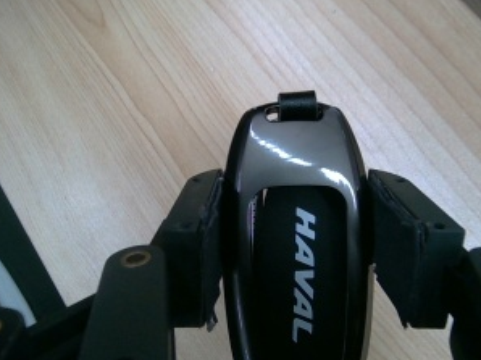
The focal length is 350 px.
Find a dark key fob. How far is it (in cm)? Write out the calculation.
Location: (296, 247)
Edge pixels: (224, 234), (363, 229)
Size in the image = √((363 − 224)² + (234 − 229)²) = 139 px
True size ≈ 3.4 cm
Distance from the camera = focal length × true size / size in the image = 350 × 3.4 / 139 = 8.6 cm
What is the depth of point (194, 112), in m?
0.189
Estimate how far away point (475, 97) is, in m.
0.171
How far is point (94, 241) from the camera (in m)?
0.186
